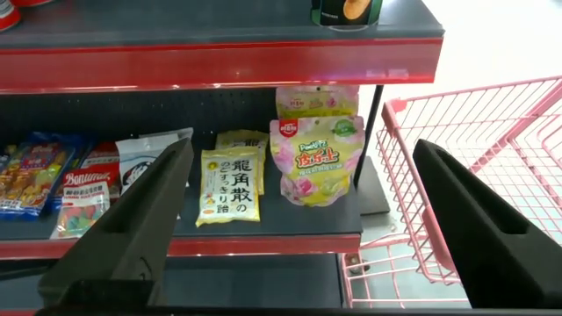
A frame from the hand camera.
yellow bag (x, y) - (x=230, y=186)
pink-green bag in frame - Yes
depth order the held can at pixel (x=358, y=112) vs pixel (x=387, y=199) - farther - Not in frame
